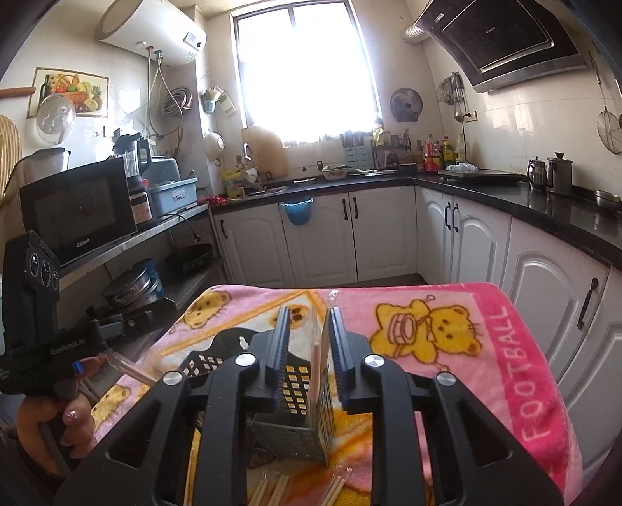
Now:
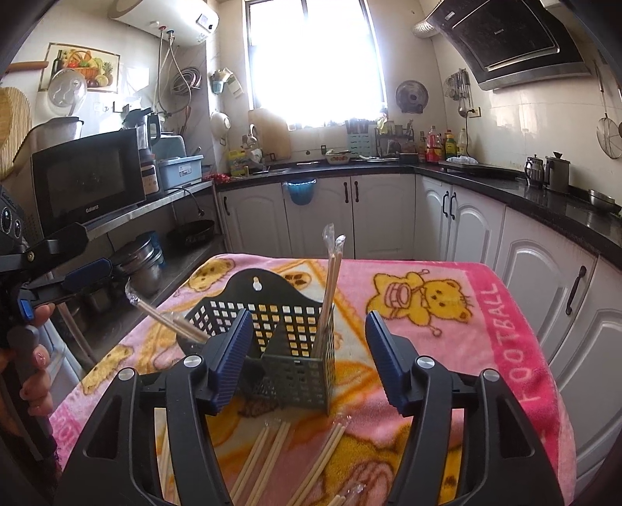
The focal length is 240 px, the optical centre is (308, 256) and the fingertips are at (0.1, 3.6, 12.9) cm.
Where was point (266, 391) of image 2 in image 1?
[262, 444]
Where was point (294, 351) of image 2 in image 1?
[291, 404]
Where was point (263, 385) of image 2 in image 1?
[259, 438]
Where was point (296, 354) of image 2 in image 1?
[293, 406]
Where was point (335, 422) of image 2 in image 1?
[335, 475]
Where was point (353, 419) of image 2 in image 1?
[353, 471]
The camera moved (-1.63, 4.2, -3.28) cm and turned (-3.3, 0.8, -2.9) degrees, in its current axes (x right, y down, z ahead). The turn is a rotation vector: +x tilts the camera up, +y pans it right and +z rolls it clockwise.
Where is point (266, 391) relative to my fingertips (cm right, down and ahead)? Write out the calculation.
Match in image 1: (262, 444)
Lens distortion: too large to triangulate
Depth by eye ≈ 25.3 cm
Right of the camera ≈ -5.2 cm
Down from the camera ≈ 16.4 cm
Offset = (right, down, depth) - fingertips = (-5.2, 16.4, 25.3) - (0.1, 3.6, 12.9) = (-5.3, 12.8, 12.4) cm
Would closing now pinch that exact spot? no
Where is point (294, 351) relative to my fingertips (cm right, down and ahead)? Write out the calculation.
Match in image 1: (291, 404)
Lens distortion: too large to triangulate
Depth by eye ≈ 29.8 cm
Right of the camera ≈ -1.8 cm
Down from the camera ≈ 12.6 cm
Offset = (right, down, depth) - fingertips = (-1.8, 12.6, 29.8) - (0.1, 3.6, 12.9) = (-1.9, 9.0, 16.9) cm
Would closing now pinch that exact spot? no
